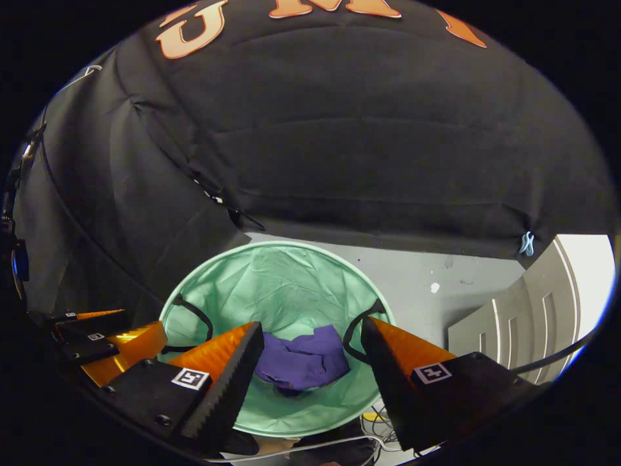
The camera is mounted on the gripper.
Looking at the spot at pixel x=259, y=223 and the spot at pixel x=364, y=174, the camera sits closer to the spot at pixel x=364, y=174.
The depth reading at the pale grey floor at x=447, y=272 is 41.5 inches.
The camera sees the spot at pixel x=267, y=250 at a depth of 16.1 inches.
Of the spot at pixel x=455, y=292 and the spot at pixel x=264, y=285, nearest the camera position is the spot at pixel x=264, y=285.
